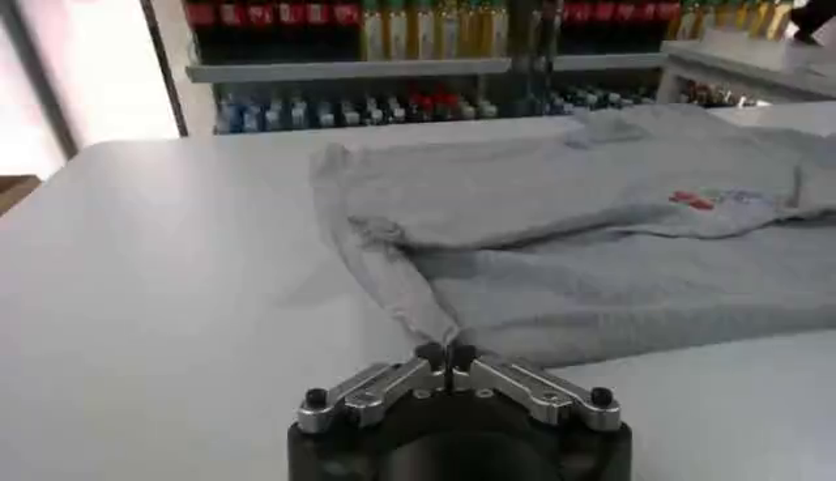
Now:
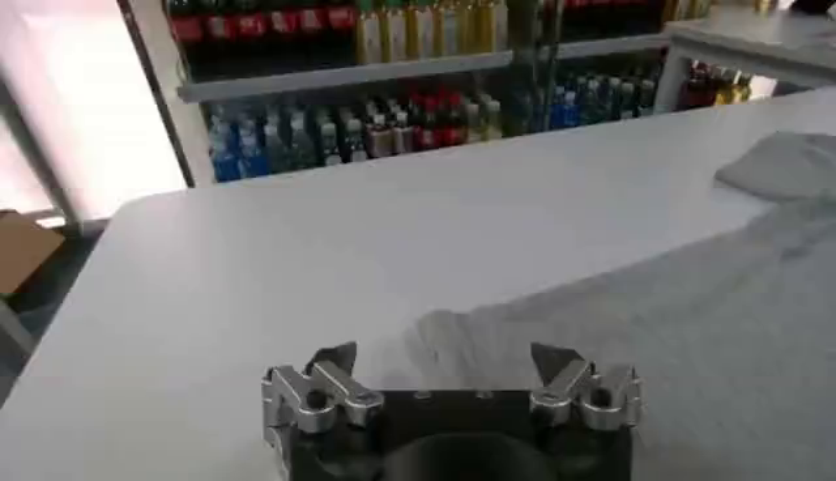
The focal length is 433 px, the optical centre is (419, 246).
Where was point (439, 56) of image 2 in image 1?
[439, 59]
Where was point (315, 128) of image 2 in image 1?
[316, 119]
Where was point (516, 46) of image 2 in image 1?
[515, 55]
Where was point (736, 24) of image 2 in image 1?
[730, 46]
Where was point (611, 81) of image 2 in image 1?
[611, 97]
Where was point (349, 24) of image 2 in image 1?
[353, 20]
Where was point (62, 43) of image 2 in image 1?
[93, 24]
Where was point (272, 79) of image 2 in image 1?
[276, 67]
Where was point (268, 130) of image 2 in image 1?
[270, 115]
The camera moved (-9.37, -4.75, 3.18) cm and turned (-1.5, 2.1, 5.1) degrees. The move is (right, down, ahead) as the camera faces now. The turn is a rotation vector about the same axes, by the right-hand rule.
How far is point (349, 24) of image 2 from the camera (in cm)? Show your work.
In image 1: (353, 20)
Lens distortion: small
Corrected for the turn = (353, 20) rotated by (1.5, -2.1, -5.1) degrees = (315, 11)
Disparity in x = 315 − 349 = -34 px
Pixels from centre = 315 − 419 = -104 px
Depth = (focal length × move right − pixels from centre × move ahead) ÷ disparity = (433 × (-9.37) − (-104) × 3.18) ÷ (-34) = (-4057.21 − (-330.72)) ÷ (-34) = -3726.49 ÷ (-34) = 109.6 cm
